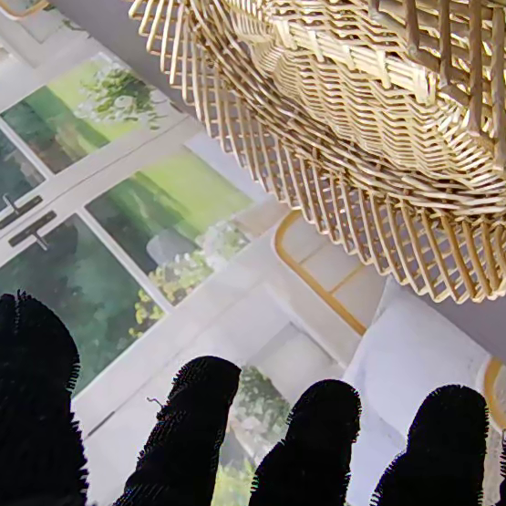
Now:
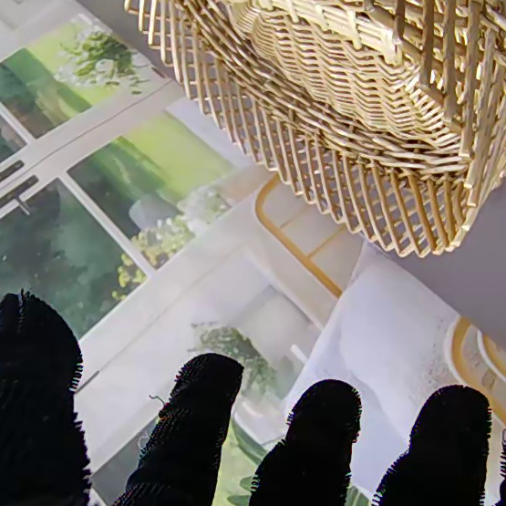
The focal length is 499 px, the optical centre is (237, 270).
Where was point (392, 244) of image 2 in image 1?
[426, 288]
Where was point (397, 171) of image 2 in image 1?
[429, 212]
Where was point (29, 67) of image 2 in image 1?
[50, 104]
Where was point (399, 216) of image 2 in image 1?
[433, 258]
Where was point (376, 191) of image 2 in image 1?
[406, 231]
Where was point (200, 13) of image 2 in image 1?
[222, 52]
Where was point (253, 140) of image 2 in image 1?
[276, 179]
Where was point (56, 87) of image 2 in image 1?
[76, 123]
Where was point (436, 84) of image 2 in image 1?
[488, 132]
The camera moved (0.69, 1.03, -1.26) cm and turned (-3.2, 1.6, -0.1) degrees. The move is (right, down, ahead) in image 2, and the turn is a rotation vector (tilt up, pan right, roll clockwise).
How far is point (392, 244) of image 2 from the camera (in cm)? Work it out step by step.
In image 1: (426, 288)
Lens distortion: small
With the camera's turn undone = (426, 288) rotated by (3.2, -1.6, 0.1) degrees = (410, 260)
Disparity in x = 410 - 392 = 18 px
Pixels from centre = 410 - 237 = 173 px
Depth = (focal length × move right - pixels from centre × move ahead) / disparity = (499 × 0.69 - 173 × (-1.26)) / 18 = (344.31 - (-217.98)) / 18 = 562.29 / 18 = 31.2 cm
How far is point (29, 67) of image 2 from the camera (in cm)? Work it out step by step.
In image 1: (50, 104)
Lens distortion: small
With the camera's turn undone = (50, 104) rotated by (3.2, -1.6, 0.1) degrees = (30, 70)
Disparity in y = 70 - 67 = 3 px, too small to triangulate
Depth ≈ 77.6 cm
